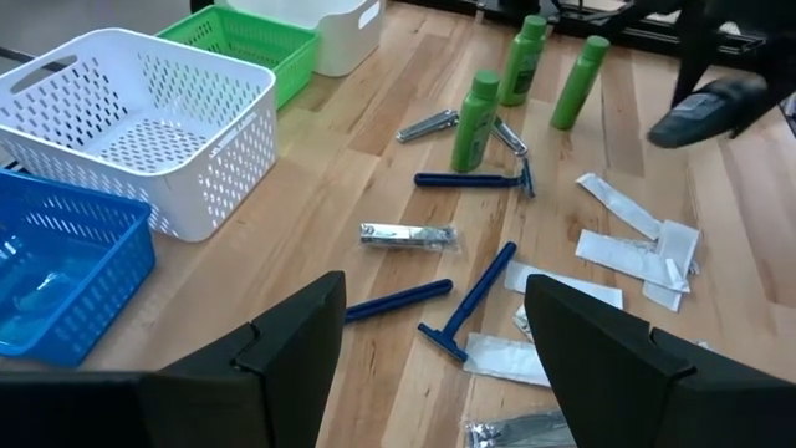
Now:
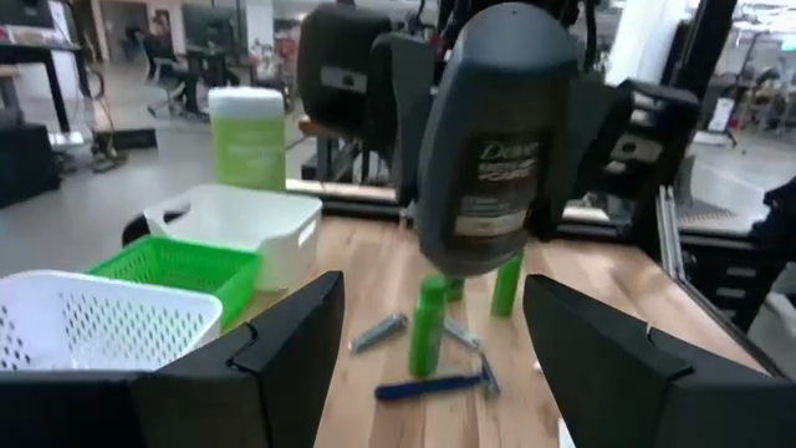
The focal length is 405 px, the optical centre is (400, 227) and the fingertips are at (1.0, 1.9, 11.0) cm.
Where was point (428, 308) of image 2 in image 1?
[476, 103]
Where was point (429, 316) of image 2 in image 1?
[477, 113]
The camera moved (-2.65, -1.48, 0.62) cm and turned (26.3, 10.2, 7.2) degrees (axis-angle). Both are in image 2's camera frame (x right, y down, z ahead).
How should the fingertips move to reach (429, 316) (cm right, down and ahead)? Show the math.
Same point in image 1: (477, 113)
Lens distortion: small
Corrected for the turn = (477, 113) rotated by (-26.3, -10.2, -7.2) degrees = (399, 299)
Parallax in x = 399 − 429 = -30 px
Pixels from centre = 399 − 400 = -1 px
Depth = (focal length × move right − pixels from centre × move ahead) / parallax = (405 × (-2.65) − (-1) × 0.62) / (-30) = (-1073.25 − (-0.62)) / (-30) = -1072.63 / (-30) = 35.8 cm
Right of the camera = (x − centre x) × depth / focal length = (429 − 400) × 35.8 / 405 = 2.6 cm
Down from the camera = (y − centre y) × depth / focal length = (316 − 227) × 35.8 / 405 = 7.9 cm
From the fingertips = (right, down, depth) − fingertips = (2.6, 7.9, 35.8) − (1.0, 1.9, 11.0) = (1.6, 6.0, 24.8) cm
Would the fingertips close on that exact spot? no
